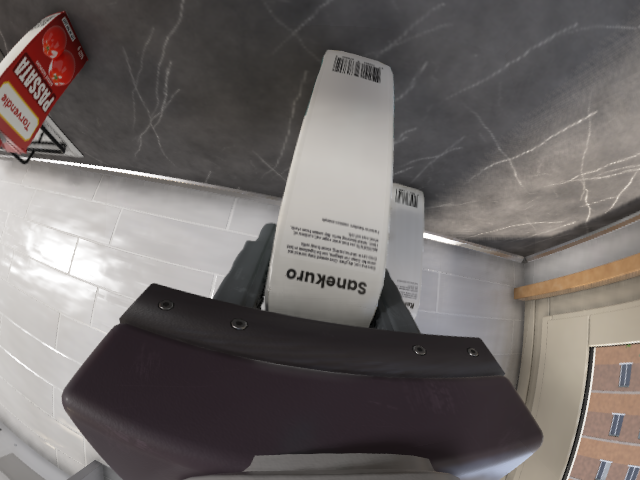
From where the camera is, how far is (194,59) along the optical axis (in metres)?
0.192

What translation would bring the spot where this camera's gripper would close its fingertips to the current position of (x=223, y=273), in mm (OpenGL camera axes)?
(-148, -47, -227)

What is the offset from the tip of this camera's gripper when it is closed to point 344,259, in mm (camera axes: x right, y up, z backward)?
(14, -2, 82)

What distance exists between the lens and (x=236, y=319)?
0.218 feet

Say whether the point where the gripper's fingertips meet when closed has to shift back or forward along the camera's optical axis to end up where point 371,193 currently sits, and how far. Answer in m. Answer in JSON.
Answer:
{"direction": "back", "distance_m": 0.072}

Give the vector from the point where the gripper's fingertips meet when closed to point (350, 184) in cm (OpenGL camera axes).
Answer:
(1.7, 2.9, 7.2)

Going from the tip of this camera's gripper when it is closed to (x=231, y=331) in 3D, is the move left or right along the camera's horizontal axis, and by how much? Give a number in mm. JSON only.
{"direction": "left", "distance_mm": 17}

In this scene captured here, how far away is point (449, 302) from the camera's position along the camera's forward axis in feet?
1.508

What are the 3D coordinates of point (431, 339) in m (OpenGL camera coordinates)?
(0.035, -0.031, -0.076)

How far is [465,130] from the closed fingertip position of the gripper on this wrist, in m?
0.192

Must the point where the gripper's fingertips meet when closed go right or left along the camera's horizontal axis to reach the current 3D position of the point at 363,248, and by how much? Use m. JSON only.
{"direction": "right", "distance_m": 0.021}

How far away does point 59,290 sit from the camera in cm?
34.2

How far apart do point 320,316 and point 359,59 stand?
14.8 centimetres

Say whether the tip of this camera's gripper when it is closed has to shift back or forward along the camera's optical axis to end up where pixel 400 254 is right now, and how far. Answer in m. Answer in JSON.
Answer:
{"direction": "forward", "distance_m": 0.132}

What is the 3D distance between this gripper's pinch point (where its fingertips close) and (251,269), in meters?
0.076

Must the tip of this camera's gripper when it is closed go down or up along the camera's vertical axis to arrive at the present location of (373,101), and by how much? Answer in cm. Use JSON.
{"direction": "up", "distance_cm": 8.0}

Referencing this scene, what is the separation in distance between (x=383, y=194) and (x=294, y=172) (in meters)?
0.039

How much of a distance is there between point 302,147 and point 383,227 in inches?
1.94

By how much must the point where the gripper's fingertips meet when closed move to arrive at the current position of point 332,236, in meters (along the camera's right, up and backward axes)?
(0.009, 0.007, 0.080)

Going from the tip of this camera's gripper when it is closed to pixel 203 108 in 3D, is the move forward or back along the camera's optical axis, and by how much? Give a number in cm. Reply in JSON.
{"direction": "forward", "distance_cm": 7.2}
